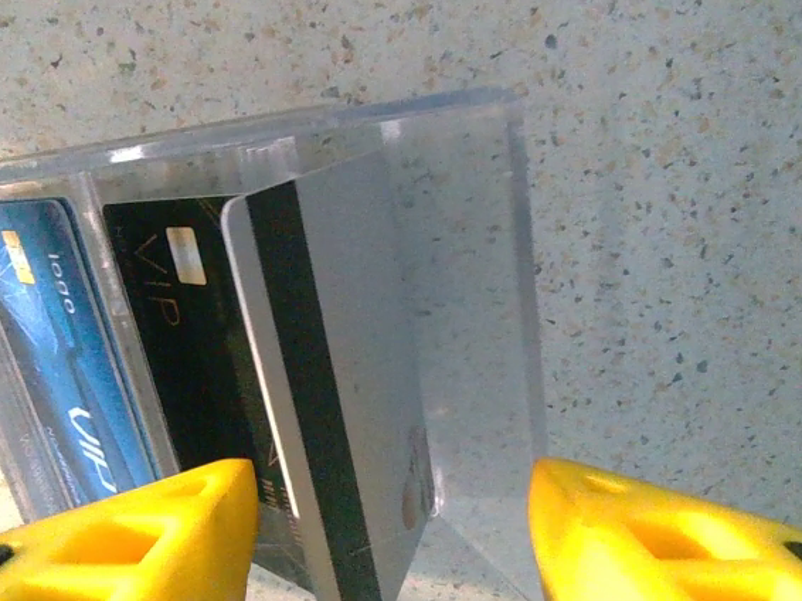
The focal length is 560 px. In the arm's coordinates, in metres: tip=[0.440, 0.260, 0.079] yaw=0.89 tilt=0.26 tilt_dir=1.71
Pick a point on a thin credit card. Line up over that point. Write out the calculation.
Thin credit card: pixel (24, 243)
Spot straight below the gripper: (349, 346)
Error right in the image ≈ -0.063 m
Error up in the image ≈ 0.039 m
Image right, in the arm's axes = (cos(yaw), sin(yaw)) = (cos(0.89), sin(0.89)) = (0.629, 0.777)
Image up, in the arm's axes = (-sin(yaw), cos(yaw)) = (-0.777, 0.629)
Move = error right × image right + error up × image up = -0.063 × (0.629, 0.777) + 0.039 × (-0.777, 0.629) = (-0.070, -0.024) m
Target = tip + move = (0.440, 0.260) + (-0.070, -0.024) = (0.370, 0.236) m
Distance to move = √((-0.070)² + (-0.024)²) = 0.074 m
Lined up before moving (within 0.02 m)? 0.074 ≥ 0.02, so no
